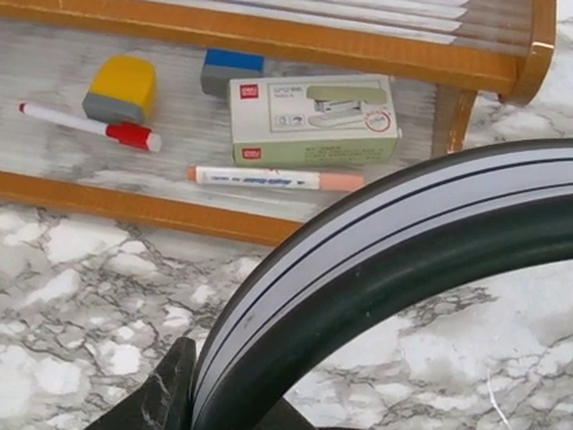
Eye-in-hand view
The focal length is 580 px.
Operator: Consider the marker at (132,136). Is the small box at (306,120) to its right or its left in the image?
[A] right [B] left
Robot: [A] right
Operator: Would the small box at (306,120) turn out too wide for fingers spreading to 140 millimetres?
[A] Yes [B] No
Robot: [B] No
